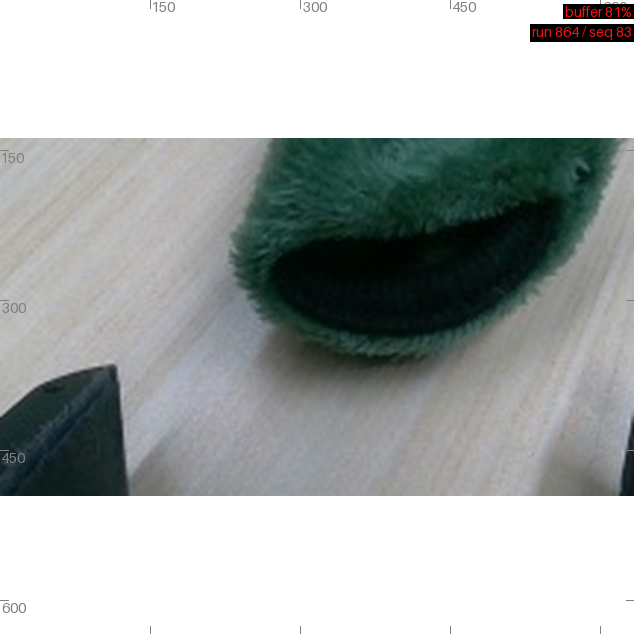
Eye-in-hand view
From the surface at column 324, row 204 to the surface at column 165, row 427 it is 4.7 centimetres.
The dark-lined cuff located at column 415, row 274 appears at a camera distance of 10.2 centimetres.
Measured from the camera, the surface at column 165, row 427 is 10.9 centimetres away.
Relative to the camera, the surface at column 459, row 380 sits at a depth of 11.2 centimetres.
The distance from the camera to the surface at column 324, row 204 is 9.3 centimetres.
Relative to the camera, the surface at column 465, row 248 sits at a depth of 10.2 centimetres.
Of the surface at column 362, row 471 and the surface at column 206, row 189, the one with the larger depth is the surface at column 206, row 189.
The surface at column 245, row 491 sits 10.2 centimetres from the camera.
